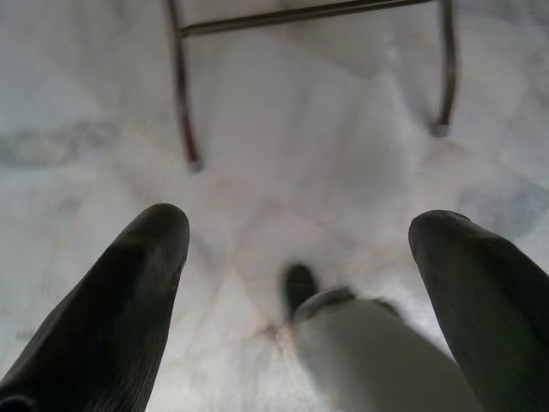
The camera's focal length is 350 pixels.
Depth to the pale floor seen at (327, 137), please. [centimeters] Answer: 64.1
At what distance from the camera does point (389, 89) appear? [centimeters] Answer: 64.5
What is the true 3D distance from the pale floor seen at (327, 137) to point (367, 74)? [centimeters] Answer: 14.3
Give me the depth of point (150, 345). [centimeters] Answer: 7.4
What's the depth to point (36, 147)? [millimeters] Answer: 669
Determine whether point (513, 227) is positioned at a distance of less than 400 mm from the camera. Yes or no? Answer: No.
